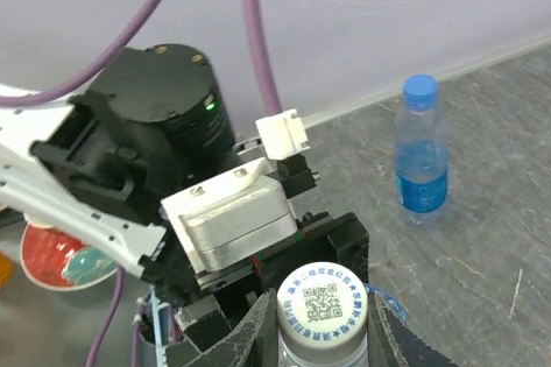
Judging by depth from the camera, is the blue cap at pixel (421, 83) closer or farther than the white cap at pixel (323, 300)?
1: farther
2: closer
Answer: 1
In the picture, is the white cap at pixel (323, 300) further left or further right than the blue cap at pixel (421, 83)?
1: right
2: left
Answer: 2
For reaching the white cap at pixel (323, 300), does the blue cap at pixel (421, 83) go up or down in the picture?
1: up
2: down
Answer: 2
